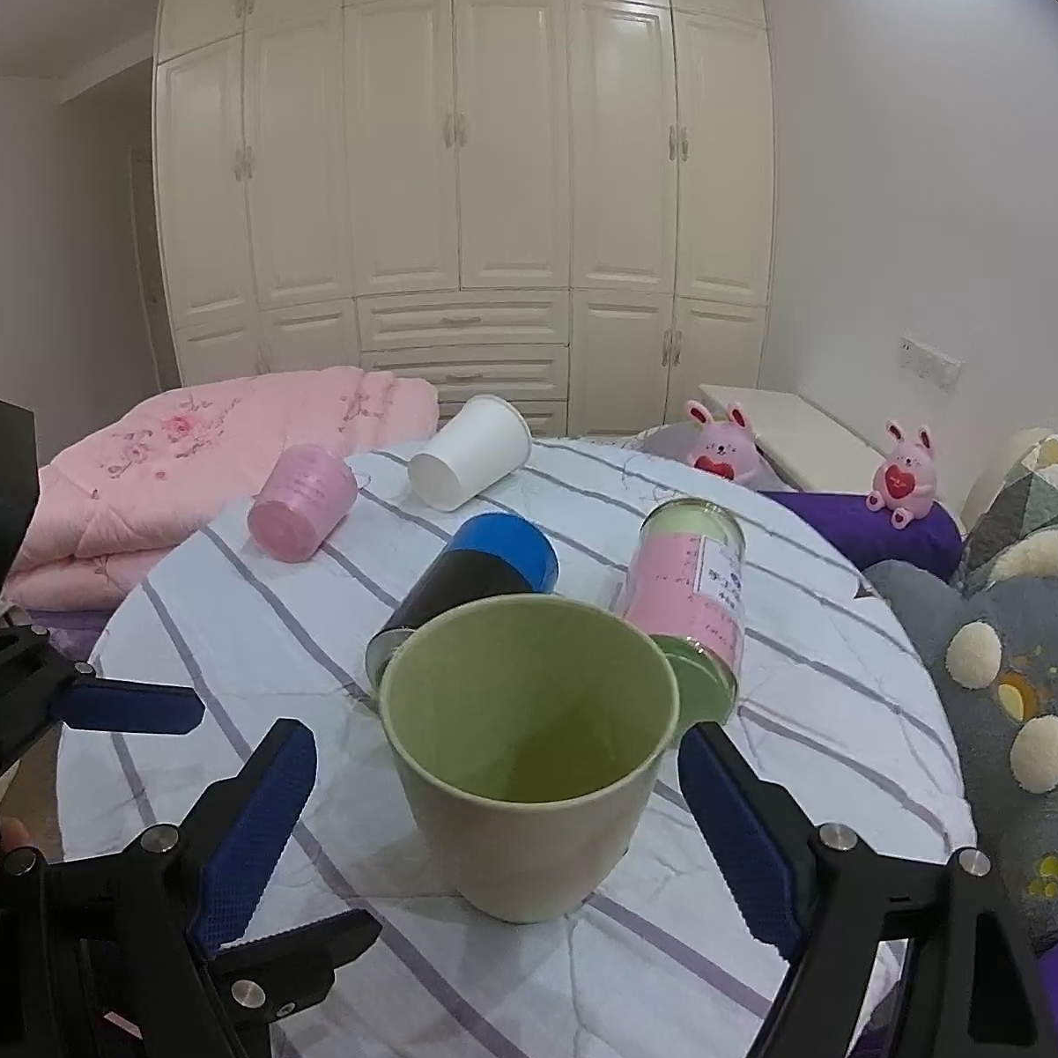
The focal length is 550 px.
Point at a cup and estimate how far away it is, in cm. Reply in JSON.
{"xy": [486, 441], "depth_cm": 40.8}
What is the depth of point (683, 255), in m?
1.628
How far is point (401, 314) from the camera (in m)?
1.776
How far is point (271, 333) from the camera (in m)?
1.790
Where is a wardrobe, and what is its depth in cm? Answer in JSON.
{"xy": [515, 190], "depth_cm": 151.1}
